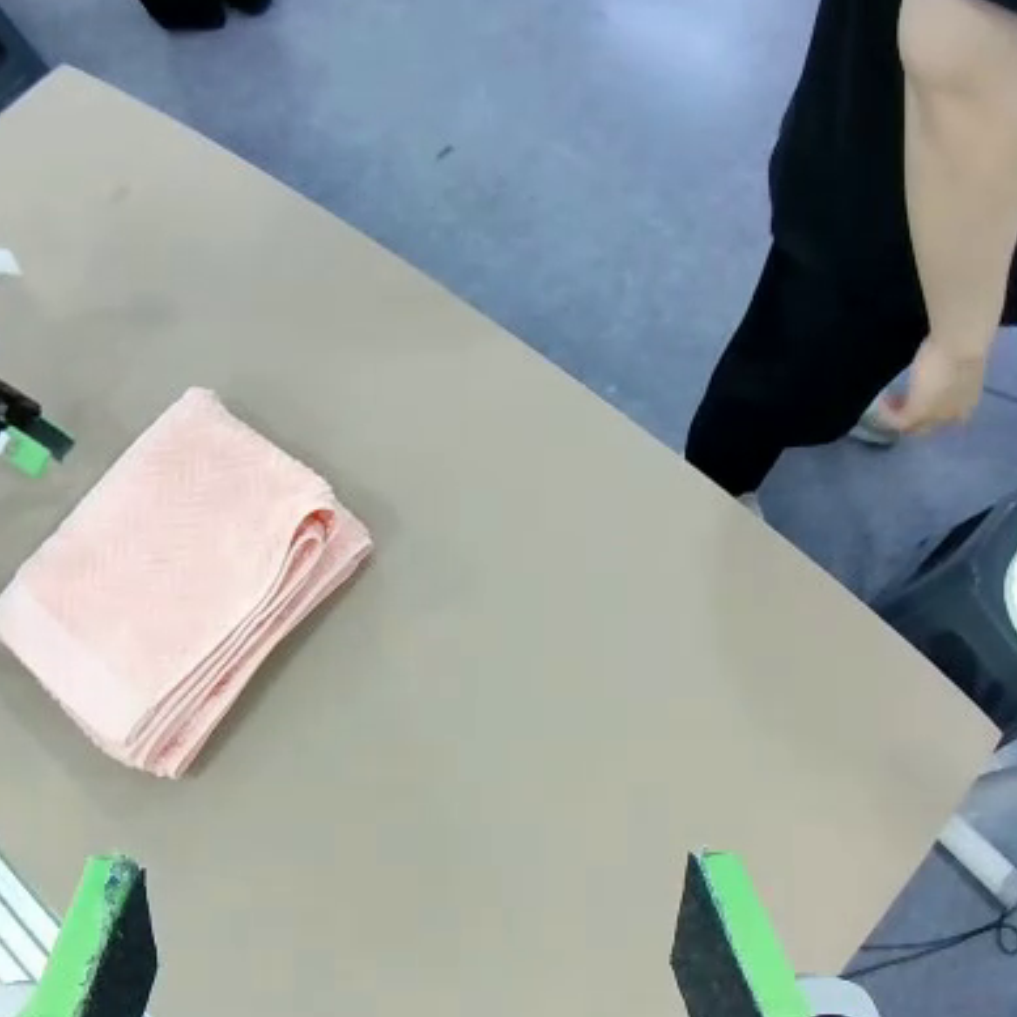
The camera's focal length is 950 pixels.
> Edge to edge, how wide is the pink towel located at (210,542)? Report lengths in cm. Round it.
Around 25 centimeters
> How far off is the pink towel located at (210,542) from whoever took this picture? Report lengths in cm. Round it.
Around 69 centimeters
